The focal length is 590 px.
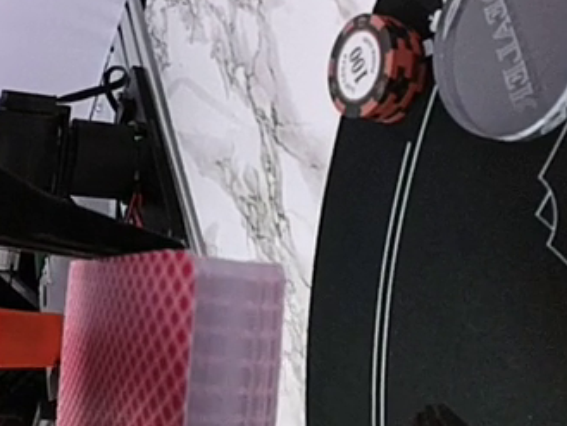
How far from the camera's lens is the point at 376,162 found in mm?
231

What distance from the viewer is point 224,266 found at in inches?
3.06

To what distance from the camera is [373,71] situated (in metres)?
0.21

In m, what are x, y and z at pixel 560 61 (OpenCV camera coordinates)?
(0.078, -0.040, 0.151)

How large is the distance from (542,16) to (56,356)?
0.75m

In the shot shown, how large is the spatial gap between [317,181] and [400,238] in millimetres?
64

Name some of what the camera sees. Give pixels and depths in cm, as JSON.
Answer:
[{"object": "deck", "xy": [178, 425], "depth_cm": 7.3}]

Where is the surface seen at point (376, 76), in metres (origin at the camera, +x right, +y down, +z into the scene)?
(0.034, -0.048, 0.207)

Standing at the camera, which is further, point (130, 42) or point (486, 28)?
point (130, 42)

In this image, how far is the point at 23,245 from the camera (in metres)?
0.10

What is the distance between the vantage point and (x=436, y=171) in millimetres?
203

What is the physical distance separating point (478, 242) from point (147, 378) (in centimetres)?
13.2

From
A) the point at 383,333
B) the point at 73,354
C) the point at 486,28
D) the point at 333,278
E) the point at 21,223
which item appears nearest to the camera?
the point at 21,223

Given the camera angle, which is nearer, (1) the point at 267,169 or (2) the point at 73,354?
(2) the point at 73,354

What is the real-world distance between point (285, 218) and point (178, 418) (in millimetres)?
221

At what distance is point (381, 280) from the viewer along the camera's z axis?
0.735 ft

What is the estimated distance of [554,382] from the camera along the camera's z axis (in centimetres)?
15.6

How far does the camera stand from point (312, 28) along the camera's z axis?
0.919 ft
